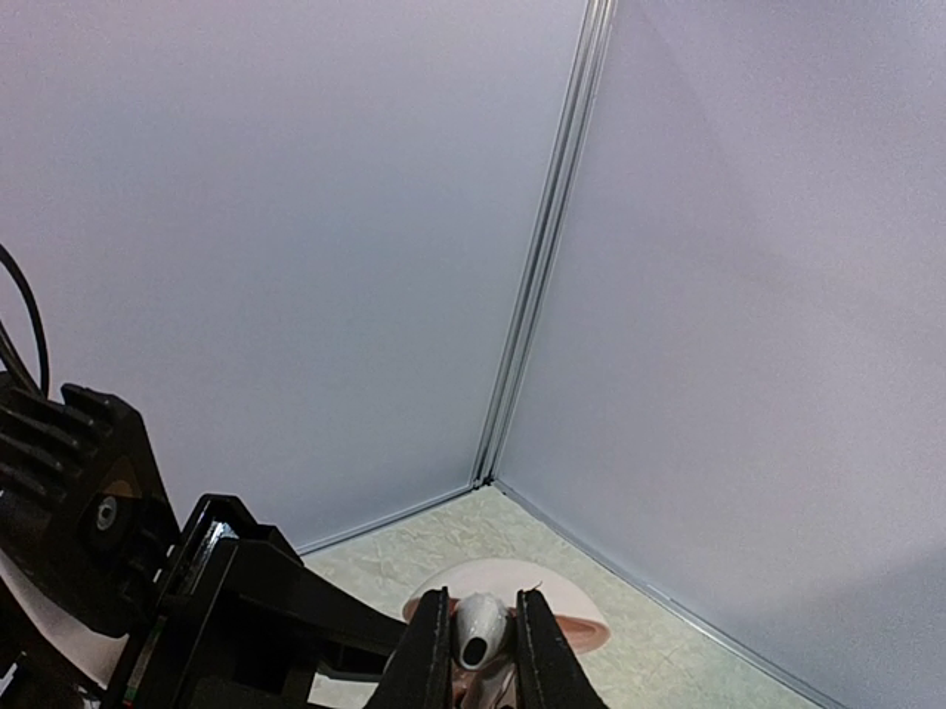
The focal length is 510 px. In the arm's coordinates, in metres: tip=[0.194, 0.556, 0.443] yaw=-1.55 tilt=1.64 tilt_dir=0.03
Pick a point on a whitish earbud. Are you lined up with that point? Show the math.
Whitish earbud: at (481, 616)
Spot straight below the gripper: (481, 612)
Error right in the image: about 0.000 m
Error up in the image: about -0.004 m
Image right, in the arm's axes = (cos(yaw), sin(yaw)) = (cos(-1.55), sin(-1.55)) = (0.021, -1.000)
Image up, in the arm's axes = (-sin(yaw), cos(yaw)) = (1.000, 0.021)
Move = error right * image right + error up * image up = 0.000 * (0.021, -1.000) + (-0.004) * (1.000, 0.021) = (-0.004, 0.000) m
New position = tip + move = (0.194, 0.556) + (-0.004, 0.000) = (0.190, 0.556) m
Distance to move = sqrt((-0.004)^2 + 0.000^2) = 0.004 m
Lined up (within 0.02 m)? 0.004 < 0.02, so yes
